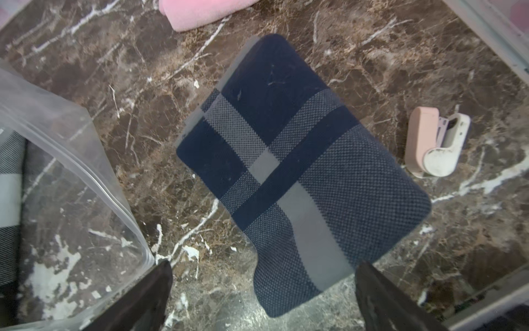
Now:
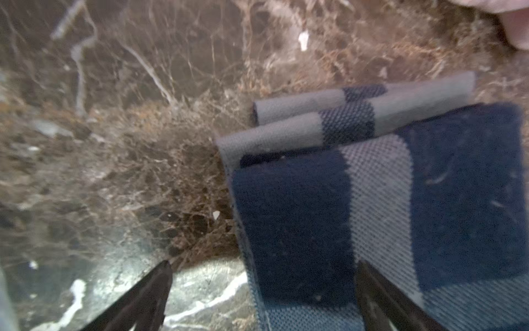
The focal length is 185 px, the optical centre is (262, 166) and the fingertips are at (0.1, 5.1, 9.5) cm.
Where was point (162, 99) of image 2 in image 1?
[158, 144]
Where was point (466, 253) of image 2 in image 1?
[275, 114]
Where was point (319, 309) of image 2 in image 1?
[234, 184]
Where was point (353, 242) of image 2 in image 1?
[230, 145]
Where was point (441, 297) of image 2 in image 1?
[277, 142]
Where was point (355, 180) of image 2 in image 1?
[209, 121]
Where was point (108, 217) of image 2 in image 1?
[158, 196]
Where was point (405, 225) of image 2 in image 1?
[244, 123]
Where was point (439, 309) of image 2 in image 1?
[277, 147]
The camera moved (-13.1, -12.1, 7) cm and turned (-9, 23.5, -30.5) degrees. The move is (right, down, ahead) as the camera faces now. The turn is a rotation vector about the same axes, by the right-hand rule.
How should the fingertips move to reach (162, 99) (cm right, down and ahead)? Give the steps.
Same point in image 1: (158, 144)
Lens distortion: small
Without the rotation = (158, 144) rotated by (9, -23.5, 30.5) degrees = (63, -3)
Disparity in y = -3 - 99 = -102 px
Pixels from centre = -3 - 166 = -169 px
Depth = (focal length × move down - pixels from centre × move ahead) / disparity = (185 × (-12.1) - (-169) × 7) / (-102) = (-2238.5 - (-1183)) / (-102) = -1055.5 / (-102) = 10.3 cm
Right of the camera ≈ -5.5 cm
Down from the camera ≈ -3.5 cm
Offset = (right, down, depth) - fingertips = (-5.5, -3.5, 10.3) - (0.1, 5.1, 9.5) = (-5.6, -8.6, 0.8) cm
Would the fingertips close on that exact spot? no
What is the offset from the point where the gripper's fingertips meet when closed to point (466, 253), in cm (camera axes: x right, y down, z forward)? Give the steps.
Same point in image 1: (275, 114)
Lens distortion: small
Without the rotation = (275, 114) rotated by (9, -23.5, 30.5) degrees = (235, 75)
Disparity in x = 235 - 466 = -231 px
Pixels from centre = 235 - 262 = -27 px
Depth = (focal length × move right - pixels from centre × move ahead) / disparity = (185 × (-13.1) - (-27) × 7) / (-231) = (-2423.5 - (-189)) / (-231) = -2234.5 / (-231) = 9.7 cm
Right of the camera ≈ 10.8 cm
Down from the camera ≈ 4.3 cm
Offset = (right, down, depth) - fingertips = (10.8, 4.3, 9.7) - (0.1, 5.1, 9.5) = (10.7, -0.8, 0.2) cm
Would the fingertips close on that exact spot? no
